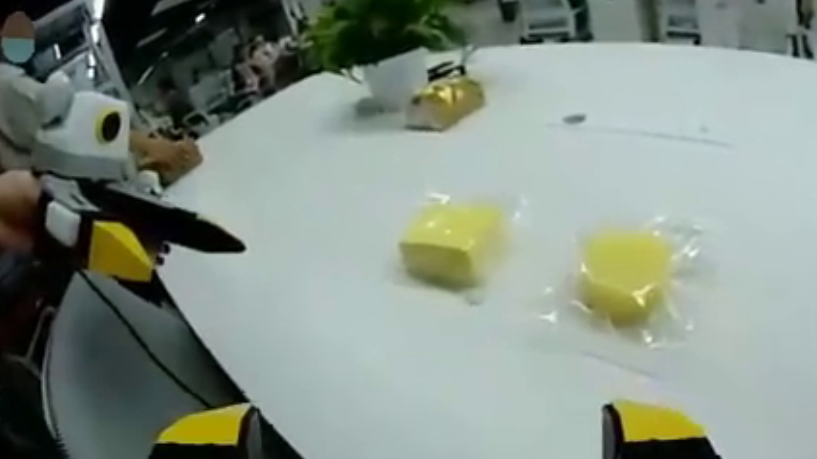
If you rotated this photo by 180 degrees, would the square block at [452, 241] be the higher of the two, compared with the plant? yes
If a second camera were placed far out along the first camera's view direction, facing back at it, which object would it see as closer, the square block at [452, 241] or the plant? the plant
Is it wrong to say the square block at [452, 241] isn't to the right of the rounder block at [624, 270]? no
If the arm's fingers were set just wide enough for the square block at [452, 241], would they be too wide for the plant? no
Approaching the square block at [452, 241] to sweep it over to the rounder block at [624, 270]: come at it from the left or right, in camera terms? left
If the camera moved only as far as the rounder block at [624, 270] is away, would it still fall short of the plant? yes
